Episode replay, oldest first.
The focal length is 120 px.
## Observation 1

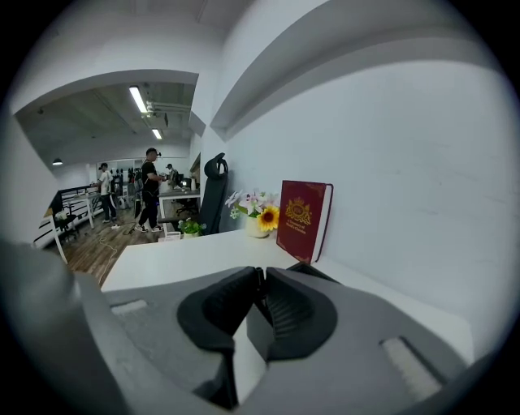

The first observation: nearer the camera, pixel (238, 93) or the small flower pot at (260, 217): the small flower pot at (260, 217)
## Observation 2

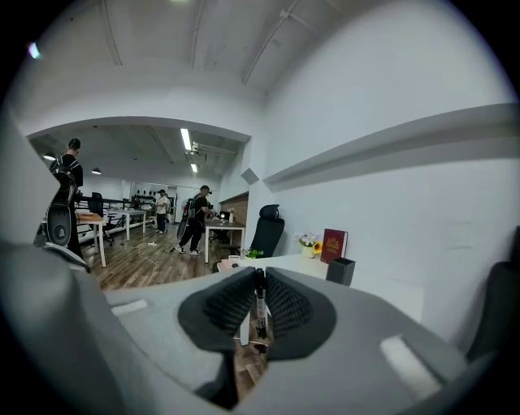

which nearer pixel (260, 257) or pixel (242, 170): pixel (260, 257)
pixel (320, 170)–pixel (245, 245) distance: 153 cm
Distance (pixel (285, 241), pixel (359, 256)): 76 cm
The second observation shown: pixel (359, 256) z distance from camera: 58 cm
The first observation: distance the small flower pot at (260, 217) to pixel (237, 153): 66 cm
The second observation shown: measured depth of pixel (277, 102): 138 cm
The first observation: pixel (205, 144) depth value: 101 cm
